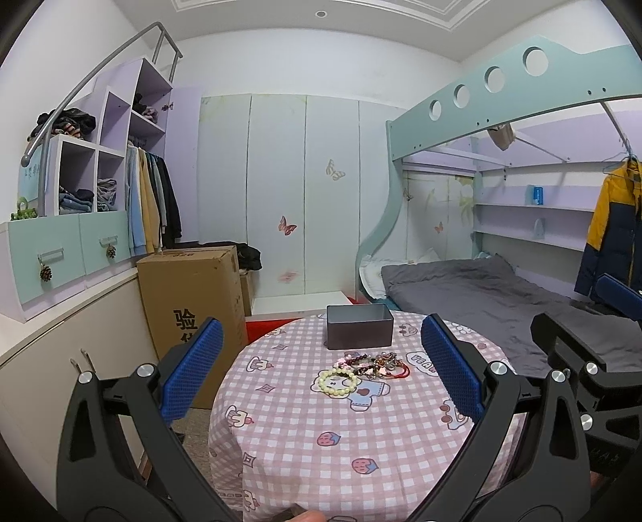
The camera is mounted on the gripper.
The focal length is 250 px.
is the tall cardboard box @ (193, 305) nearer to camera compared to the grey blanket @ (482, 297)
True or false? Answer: True.
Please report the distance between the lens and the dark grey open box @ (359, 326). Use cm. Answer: 49 centimeters from the camera.
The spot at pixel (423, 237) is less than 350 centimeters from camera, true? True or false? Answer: True.
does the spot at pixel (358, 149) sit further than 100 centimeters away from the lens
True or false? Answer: True.
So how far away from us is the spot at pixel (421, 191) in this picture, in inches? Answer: That's 71 inches.
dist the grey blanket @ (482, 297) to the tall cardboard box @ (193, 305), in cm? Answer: Somewhere around 144 centimeters.
